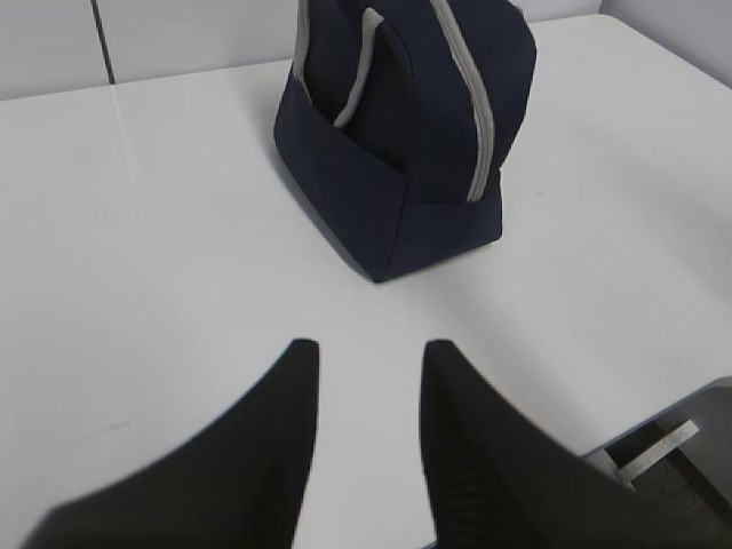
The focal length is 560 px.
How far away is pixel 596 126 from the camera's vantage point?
70.8cm

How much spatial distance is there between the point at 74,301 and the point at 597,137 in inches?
23.36

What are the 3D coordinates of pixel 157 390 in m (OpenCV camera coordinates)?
(-0.146, 0.095, 0.397)

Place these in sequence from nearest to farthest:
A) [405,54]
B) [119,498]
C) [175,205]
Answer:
[119,498], [405,54], [175,205]

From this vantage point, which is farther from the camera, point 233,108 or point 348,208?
point 233,108

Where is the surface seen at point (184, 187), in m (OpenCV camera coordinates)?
(-0.176, -0.067, 0.547)

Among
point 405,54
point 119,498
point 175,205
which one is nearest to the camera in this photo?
point 119,498

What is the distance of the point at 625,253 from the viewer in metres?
0.548

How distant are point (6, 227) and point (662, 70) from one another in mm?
863

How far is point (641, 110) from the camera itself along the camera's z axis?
748 mm

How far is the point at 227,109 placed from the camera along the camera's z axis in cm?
64.8

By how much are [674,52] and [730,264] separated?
495mm

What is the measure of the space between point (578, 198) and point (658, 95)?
297 millimetres

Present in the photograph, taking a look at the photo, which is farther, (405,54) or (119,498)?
(405,54)

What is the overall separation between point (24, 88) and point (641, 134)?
72.2 centimetres

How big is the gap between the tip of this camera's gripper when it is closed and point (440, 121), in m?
0.313

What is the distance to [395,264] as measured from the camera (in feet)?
1.557

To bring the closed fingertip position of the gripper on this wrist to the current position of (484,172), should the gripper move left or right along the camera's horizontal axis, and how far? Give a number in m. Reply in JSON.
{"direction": "right", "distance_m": 0.088}

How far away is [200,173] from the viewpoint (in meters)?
0.565

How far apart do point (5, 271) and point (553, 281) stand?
18.17 inches

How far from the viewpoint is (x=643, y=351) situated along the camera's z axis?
467mm

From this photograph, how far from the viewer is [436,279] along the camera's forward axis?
0.498 meters

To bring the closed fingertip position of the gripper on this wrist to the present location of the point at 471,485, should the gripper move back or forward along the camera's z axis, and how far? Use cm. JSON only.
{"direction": "back", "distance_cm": 4.3}

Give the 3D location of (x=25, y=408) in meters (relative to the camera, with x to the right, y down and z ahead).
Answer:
(-0.226, 0.102, 0.377)

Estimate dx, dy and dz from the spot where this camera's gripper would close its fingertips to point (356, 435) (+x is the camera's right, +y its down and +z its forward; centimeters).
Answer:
(-0.9, 9.2, 26.9)

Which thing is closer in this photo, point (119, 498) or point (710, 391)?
point (119, 498)

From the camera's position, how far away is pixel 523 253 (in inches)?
20.99
